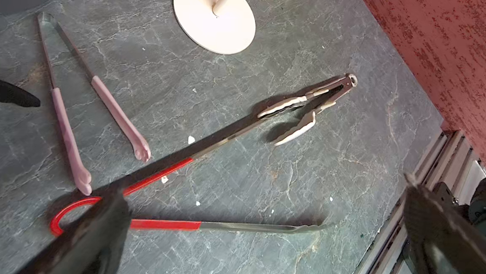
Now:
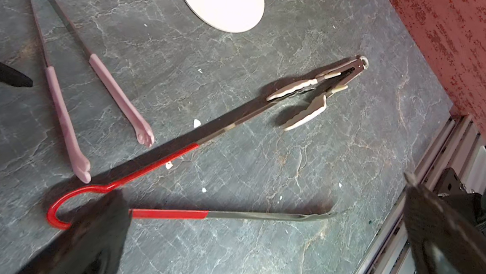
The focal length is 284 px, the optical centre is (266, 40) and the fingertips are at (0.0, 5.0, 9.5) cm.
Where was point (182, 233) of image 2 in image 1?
[177, 245]
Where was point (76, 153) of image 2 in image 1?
[79, 166]
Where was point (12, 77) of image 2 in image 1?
[22, 98]
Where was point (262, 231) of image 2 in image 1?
[254, 244]
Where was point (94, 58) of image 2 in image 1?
[96, 80]
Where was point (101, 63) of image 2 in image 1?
[102, 84]
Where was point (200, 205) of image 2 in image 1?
[194, 217]
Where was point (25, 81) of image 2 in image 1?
[34, 101]
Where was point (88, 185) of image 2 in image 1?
[89, 197]
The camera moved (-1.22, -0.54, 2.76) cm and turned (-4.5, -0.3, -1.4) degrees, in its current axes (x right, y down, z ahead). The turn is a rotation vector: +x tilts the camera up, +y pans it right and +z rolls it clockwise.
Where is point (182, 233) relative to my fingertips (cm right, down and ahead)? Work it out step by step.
In image 1: (177, 245)
Lens distortion: small
With the camera's turn undone = (177, 245) rotated by (4.5, 0.3, 1.4) degrees = (179, 210)
Parallax in y = 210 − 233 = -23 px
Pixels from centre = 210 − 40 = 170 px
Depth = (focal length × move down − pixels from centre × move ahead) ÷ parallax = (284 × (-0.54) − 170 × 2.76) ÷ (-23) = (-153.36 − 469.2) ÷ (-23) = -622.56 ÷ (-23) = 27.1 cm
Right of the camera ≈ -8.0 cm
Down from the camera ≈ 17.3 cm
Offset = (right, down, depth) − fingertips = (-8.0, 17.3, 27.1) − (0.0, 5.0, 9.5) = (-8.0, 12.3, 17.6) cm
Would closing now pinch that exact spot? no
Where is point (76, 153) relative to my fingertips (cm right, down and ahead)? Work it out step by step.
In image 1: (79, 166)
Lens distortion: small
With the camera's turn undone = (79, 166) rotated by (4.5, 0.3, 1.4) degrees = (84, 135)
Parallax in y = 135 − 153 = -18 px
Pixels from centre = 135 − 40 = 95 px
Depth = (focal length × move down − pixels from centre × move ahead) ÷ parallax = (284 × (-0.54) − 95 × 2.76) ÷ (-18) = (-153.36 − 262.2) ÷ (-18) = -415.56 ÷ (-18) = 23.1 cm
Right of the camera ≈ -15.5 cm
Down from the camera ≈ 8.6 cm
Offset = (right, down, depth) − fingertips = (-15.5, 8.6, 23.1) − (0.0, 5.0, 9.5) = (-15.5, 3.6, 13.6) cm
Would closing now pinch that exact spot? no
